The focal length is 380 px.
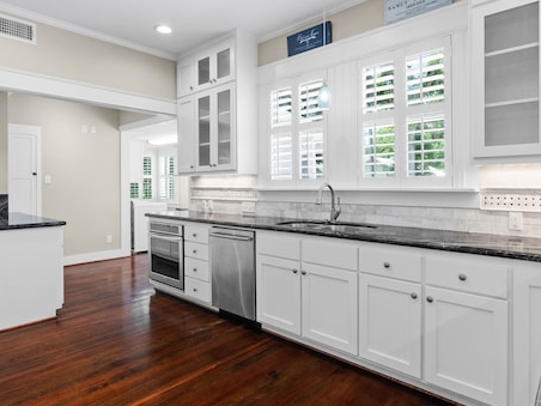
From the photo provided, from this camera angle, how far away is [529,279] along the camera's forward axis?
5.81 ft

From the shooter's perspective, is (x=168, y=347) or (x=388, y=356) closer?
(x=388, y=356)

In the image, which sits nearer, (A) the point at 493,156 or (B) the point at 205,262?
(A) the point at 493,156

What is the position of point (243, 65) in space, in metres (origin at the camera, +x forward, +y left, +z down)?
(3.79, 0.27, -1.38)

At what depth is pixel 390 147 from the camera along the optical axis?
2.90m

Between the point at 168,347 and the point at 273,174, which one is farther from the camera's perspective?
the point at 273,174

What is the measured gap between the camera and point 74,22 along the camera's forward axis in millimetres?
3625

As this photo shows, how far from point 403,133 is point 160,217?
8.63 ft

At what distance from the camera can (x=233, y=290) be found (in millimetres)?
3337

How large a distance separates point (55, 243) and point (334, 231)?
2.69 m

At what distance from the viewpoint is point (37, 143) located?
5.60 meters

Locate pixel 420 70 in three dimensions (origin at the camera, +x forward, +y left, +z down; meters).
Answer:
(2.69, -1.09, -0.97)

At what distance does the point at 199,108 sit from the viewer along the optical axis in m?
4.29

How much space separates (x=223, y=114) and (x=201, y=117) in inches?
16.1

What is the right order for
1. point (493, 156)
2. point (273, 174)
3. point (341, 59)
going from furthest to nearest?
1. point (273, 174)
2. point (341, 59)
3. point (493, 156)

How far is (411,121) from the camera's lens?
2.75m

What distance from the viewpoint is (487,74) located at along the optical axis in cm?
215

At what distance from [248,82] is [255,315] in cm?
225

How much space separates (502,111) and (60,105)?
19.1 ft

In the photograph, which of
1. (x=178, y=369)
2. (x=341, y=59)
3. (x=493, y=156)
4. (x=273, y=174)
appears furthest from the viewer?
(x=273, y=174)

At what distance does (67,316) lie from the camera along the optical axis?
146 inches

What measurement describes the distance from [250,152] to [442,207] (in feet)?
6.42

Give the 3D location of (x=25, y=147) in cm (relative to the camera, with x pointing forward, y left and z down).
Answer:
(551, 344, -78)
